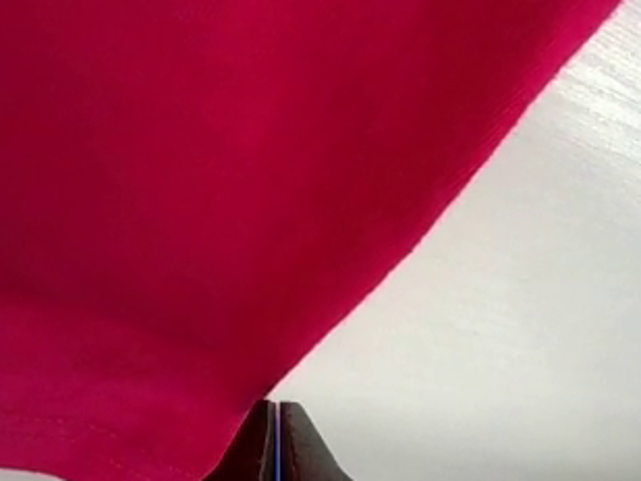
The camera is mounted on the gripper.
### Give the depth of pixel column 592, row 343 relative to the camera. Measure in inches.
That's 7.4 inches.

### distance from camera to pixel column 542, row 40? Measure in inches.
That's 4.0 inches.

### I want to know how far pixel column 432, row 258 is from the camera. Measure in inches.
Depth: 6.0 inches.

### Determine the distance from pixel column 542, row 40 to pixel column 592, row 343. Measure in inches.
They're about 4.2 inches apart.

### In this image, which is closer: pixel column 335, row 382 or pixel column 274, row 183?
Pixel column 274, row 183 is closer.

### What's the as-the-crow-flies distance from pixel column 156, row 210 to pixel column 432, row 258? Measure in inches.
Estimated: 2.2 inches.

### Are the camera and pixel column 623, row 67 separated by more than 3 inches? Return a boolean.
true

### How far from the camera would you say pixel column 156, row 210 is? Measure in inches.
Pixel column 156, row 210 sits about 4.8 inches away.

